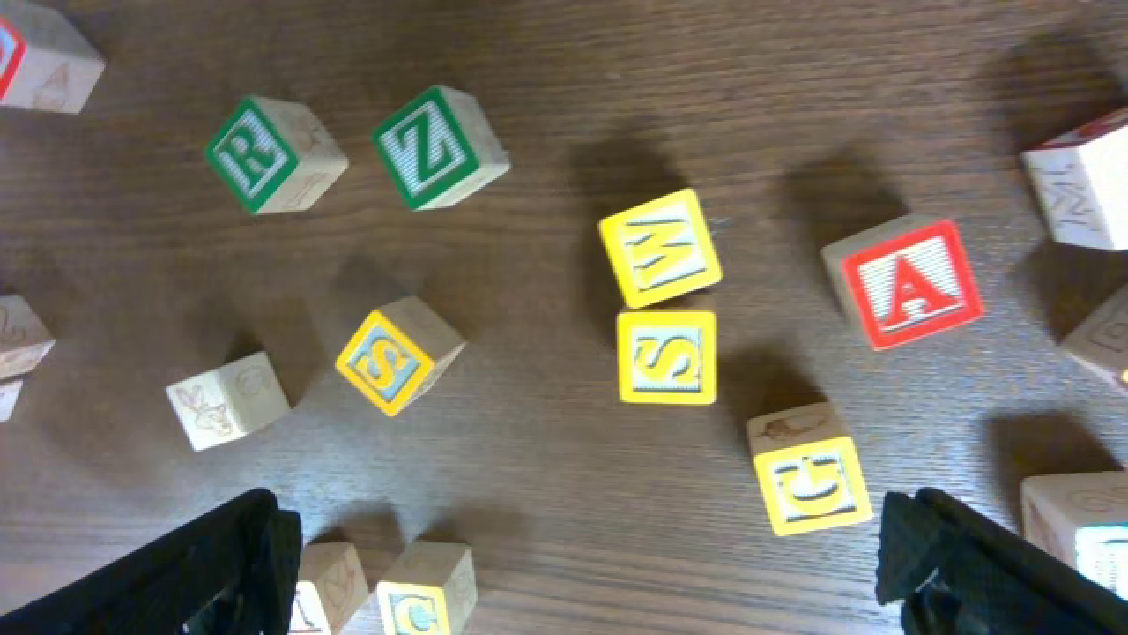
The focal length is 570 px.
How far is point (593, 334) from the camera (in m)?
0.219
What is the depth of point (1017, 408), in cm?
18.9
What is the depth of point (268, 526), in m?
0.086
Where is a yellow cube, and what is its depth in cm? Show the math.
Position in the image: (656, 235)
Endpoints: (613, 265), (708, 233)
Apparent span = √((708 - 613)² + (265 - 233)²) = 100 px
Physical span ≈ 3.0 cm
Depth = focal length × physical span / apparent span = 570 × 3.0 / 100 = 17.1 cm
